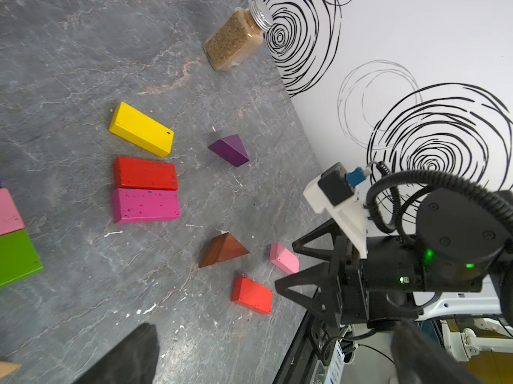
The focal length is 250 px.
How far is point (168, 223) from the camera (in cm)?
27.6
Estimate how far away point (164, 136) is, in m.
0.289
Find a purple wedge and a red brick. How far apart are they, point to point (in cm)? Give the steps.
Purple wedge: at (231, 151), depth ~ 36.6 cm
Red brick: at (144, 174), depth ~ 25.6 cm
Difference across the image ~ 7.9 cm
Depth difference = 36.6 - 25.6 = 11.0 cm
Distance = sqrt(difference across the image**2 + depth difference**2) = sqrt(7.9**2 + 11.0**2) = 13.5 cm
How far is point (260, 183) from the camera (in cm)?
43.8
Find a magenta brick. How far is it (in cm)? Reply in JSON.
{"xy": [146, 206], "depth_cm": 24.6}
